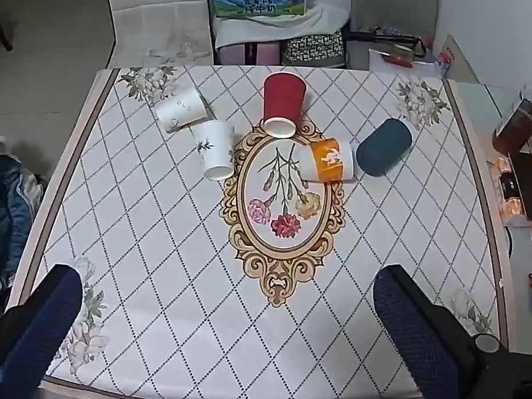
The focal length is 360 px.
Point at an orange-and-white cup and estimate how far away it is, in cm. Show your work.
Pixel: (328, 159)
Endpoints: (299, 163), (352, 157)
Size in pixels = √((352 - 299)² + (163 - 157)²) = 53 px
Actual size ≈ 9.3 cm
Depth = focal length × actual size / size in pixels = 360 × 9.3 / 53 = 63.2 cm
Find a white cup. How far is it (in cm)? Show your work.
Pixel: (215, 135)
Endpoints: (210, 120), (225, 178)
Size in pixels = √((225 - 210)² + (178 - 120)²) = 60 px
Actual size ≈ 10.7 cm
Depth = focal length × actual size / size in pixels = 360 × 10.7 / 60 = 64.2 cm
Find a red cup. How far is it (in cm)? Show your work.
Pixel: (282, 93)
Endpoints: (283, 138), (285, 72)
Size in pixels = √((285 - 283)² + (138 - 72)²) = 66 px
Actual size ≈ 13.4 cm
Depth = focal length × actual size / size in pixels = 360 × 13.4 / 66 = 73.1 cm
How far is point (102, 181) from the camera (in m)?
0.664
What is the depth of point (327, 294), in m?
0.522
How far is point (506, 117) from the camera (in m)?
0.625
